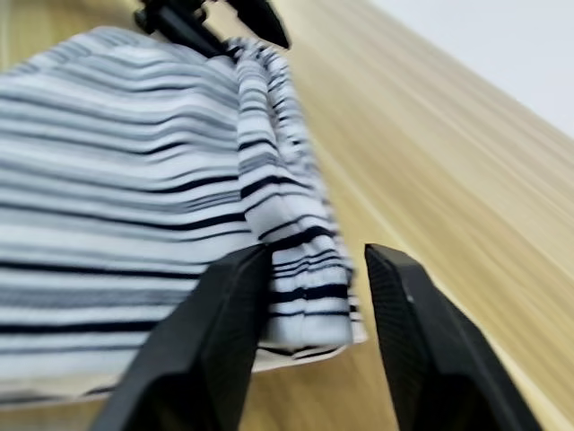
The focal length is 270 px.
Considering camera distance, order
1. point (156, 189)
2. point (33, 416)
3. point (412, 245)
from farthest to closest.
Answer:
1. point (412, 245)
2. point (156, 189)
3. point (33, 416)

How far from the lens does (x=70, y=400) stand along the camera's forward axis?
0.274ft

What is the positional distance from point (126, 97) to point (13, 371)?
0.433 feet

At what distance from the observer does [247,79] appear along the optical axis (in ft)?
0.569

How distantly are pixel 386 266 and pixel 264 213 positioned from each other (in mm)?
48

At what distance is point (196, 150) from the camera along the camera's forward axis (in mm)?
133

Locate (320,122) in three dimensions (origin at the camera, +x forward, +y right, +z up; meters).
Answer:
(0.240, 0.025, 0.096)

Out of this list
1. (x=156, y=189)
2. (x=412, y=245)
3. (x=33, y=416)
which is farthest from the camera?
(x=412, y=245)

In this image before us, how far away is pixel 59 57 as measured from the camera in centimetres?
15.0

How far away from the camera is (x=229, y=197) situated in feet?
0.394

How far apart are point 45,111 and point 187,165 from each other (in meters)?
0.072

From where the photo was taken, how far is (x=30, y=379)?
0.260 feet

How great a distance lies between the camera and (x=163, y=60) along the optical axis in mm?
168

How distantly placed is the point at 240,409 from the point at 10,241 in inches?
3.88

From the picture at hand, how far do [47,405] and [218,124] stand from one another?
0.135m

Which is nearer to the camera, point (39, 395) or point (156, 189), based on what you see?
point (39, 395)

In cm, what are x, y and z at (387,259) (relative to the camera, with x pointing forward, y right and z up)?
(7.7, 2.7, -0.8)

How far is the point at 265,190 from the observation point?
105mm

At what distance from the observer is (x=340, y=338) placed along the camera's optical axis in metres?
0.084

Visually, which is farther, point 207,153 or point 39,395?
point 207,153

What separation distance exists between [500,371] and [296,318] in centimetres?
5.3

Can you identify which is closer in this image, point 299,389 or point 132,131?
point 299,389

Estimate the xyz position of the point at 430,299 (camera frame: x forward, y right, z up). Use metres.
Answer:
(0.063, 0.032, -0.016)
